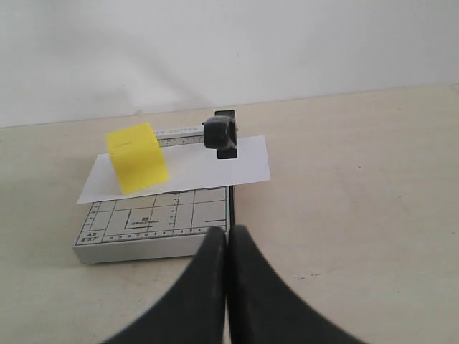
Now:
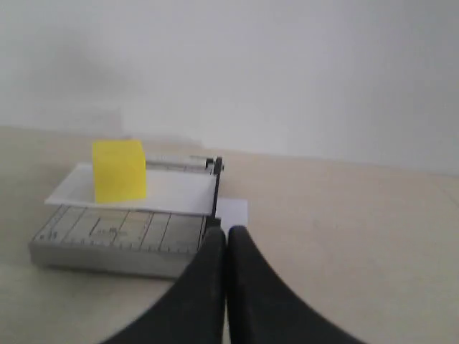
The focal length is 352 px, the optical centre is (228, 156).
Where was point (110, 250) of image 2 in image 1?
[147, 240]
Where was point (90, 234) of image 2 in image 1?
[125, 228]
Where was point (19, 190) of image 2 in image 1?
[52, 191]
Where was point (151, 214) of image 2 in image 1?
[177, 194]
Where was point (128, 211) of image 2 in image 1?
[156, 195]
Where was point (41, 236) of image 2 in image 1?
[83, 239]
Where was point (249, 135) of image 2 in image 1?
[259, 85]
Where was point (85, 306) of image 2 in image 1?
[137, 294]
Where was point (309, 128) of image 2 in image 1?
[319, 64]
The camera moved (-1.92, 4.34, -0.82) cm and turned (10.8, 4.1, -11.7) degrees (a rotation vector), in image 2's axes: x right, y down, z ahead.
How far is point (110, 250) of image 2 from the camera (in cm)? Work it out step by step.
In image 1: (147, 240)
Lens distortion: small
Without the rotation = (147, 240) rotated by (-10.8, -4.1, 11.7) degrees = (90, 294)
Parallax in y = 294 - 250 = 44 px
Pixels from centre = 294 - 156 = 138 px
Depth = (focal length · move down - pixels from centre · move ahead) / parallax = (352 · 4.34 - 138 · (-0.82)) / 44 = (1527.68 - (-113.16)) / 44 = 1640.84 / 44 = 37.3 cm
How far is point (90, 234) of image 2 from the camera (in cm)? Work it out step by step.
In image 1: (125, 228)
Lens distortion: small
Without the rotation = (125, 228) rotated by (-10.8, -4.1, 11.7) degrees = (70, 276)
Parallax in y = 276 - 234 = 42 px
Pixels from centre = 276 - 156 = 120 px
Depth = (focal length · move down - pixels from centre · move ahead) / parallax = (352 · 4.34 - 120 · (-0.82)) / 42 = (1527.68 - (-98.4)) / 42 = 1626.08 / 42 = 38.7 cm
